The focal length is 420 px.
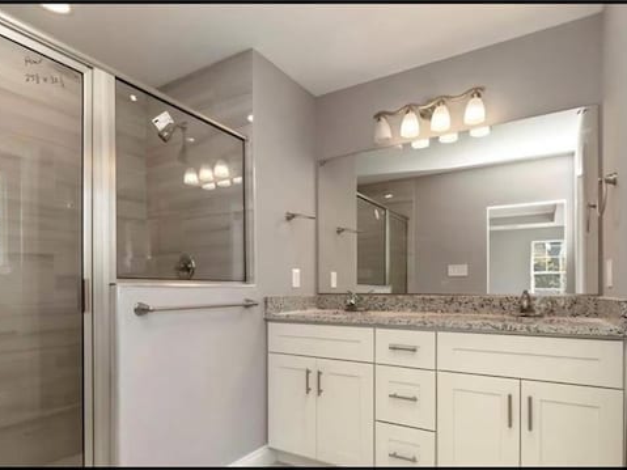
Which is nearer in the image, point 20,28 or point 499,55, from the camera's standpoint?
point 20,28

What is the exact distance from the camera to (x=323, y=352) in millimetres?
2073

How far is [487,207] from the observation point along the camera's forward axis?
2.27 meters

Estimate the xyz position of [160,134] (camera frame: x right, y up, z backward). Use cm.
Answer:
(-78, 51, -217)

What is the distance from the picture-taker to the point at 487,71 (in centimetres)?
223

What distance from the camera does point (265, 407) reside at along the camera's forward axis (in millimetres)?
2239

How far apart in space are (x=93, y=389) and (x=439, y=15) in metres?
2.19

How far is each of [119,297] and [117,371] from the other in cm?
27

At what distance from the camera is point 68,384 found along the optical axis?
5.77 ft

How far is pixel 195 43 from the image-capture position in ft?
7.37

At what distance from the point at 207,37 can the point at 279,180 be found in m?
0.83

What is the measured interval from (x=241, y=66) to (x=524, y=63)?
1.49 metres

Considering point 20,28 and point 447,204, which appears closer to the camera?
point 20,28

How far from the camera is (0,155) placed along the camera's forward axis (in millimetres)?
1889

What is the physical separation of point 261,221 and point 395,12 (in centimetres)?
123

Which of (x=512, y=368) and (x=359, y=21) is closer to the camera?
(x=512, y=368)

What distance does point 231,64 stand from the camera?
2.38m

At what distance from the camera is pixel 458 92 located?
2.32 meters

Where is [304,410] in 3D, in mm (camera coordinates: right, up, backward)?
(-44, -870, -2102)

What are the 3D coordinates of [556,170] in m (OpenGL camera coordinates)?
(1.23, 0.32, -2.10)

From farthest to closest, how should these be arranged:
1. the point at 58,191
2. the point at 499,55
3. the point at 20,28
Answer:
the point at 499,55
the point at 58,191
the point at 20,28

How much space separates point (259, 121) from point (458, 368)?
1607mm

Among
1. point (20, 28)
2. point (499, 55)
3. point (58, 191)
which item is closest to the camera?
point (20, 28)
